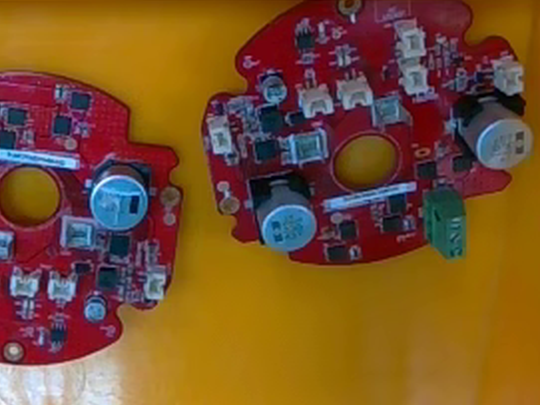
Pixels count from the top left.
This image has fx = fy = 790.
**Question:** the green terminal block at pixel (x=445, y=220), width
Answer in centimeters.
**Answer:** About 1 cm.

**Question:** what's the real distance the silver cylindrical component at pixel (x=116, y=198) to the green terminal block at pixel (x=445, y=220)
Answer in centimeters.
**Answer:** About 10 cm.

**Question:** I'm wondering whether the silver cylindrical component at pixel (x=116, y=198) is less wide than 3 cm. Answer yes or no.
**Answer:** Yes.

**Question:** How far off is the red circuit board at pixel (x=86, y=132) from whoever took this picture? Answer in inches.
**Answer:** About 9 in.

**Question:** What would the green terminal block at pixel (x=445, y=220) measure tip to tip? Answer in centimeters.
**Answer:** About 2 cm.

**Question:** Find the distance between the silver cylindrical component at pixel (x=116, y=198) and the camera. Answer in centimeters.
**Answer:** About 22 cm.

